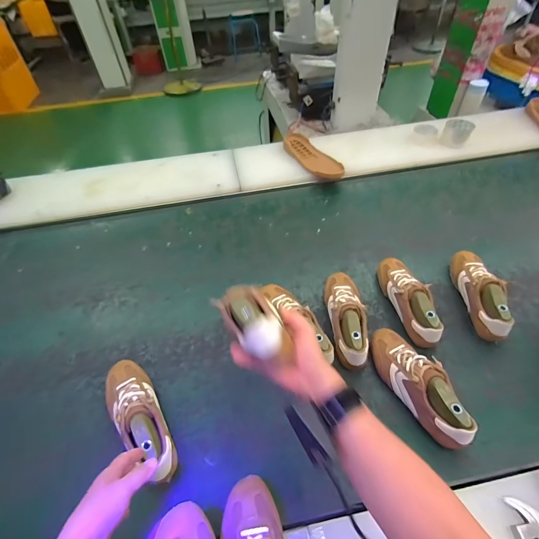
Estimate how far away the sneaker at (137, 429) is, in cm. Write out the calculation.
Opposite edges: (117, 362), (161, 483)
Physical span across the line of sight ~ 23.3 cm
Apparent span = sqrt((161 - 117)**2 + (483 - 362)**2) = 129 px
Focal length ~ 310 px
Depth = focal length * physical span / apparent span = 310 * 23.3 / 129 = 56.0 cm
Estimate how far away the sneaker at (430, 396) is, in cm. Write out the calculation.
Opposite edges: (375, 330), (471, 443)
Physical span across the line of sight ~ 27.6 cm
Apparent span = sqrt((471 - 375)**2 + (443 - 330)**2) = 148 px
Depth = focal length * physical span / apparent span = 310 * 27.6 / 148 = 57.8 cm
